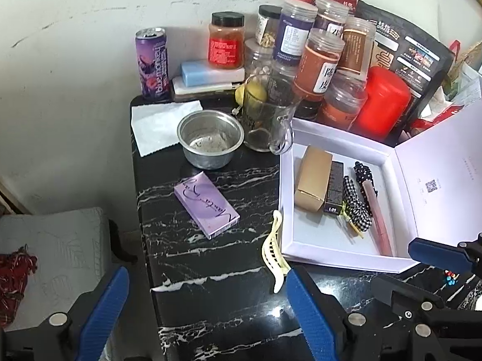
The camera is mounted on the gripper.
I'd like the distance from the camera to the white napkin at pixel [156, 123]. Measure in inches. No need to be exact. around 17 in
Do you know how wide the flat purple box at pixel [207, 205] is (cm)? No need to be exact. around 5 cm
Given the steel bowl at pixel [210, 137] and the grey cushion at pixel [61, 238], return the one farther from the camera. the grey cushion
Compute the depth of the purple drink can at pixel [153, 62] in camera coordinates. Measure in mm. around 398 mm
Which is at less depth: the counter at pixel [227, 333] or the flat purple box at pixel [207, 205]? the counter
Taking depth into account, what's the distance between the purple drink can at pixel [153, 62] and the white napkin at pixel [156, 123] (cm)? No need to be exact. around 11 cm
